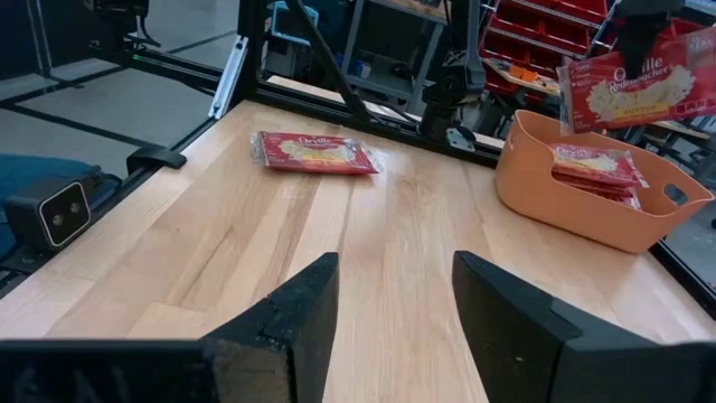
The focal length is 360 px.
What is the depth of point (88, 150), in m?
1.74
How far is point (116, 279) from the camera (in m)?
0.28
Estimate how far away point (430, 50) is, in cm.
260.8
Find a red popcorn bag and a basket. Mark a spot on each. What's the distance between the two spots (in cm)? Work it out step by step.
Red popcorn bag: at (292, 151), depth ~ 50.1 cm
Basket: at (628, 228), depth ~ 51.3 cm
Difference across the image ~ 48.9 cm
Depth difference = 51.3 - 50.1 = 1.2 cm
Distance = sqrt(difference across the image**2 + depth difference**2) = sqrt(48.9**2 + 1.2**2) = 48.9 cm
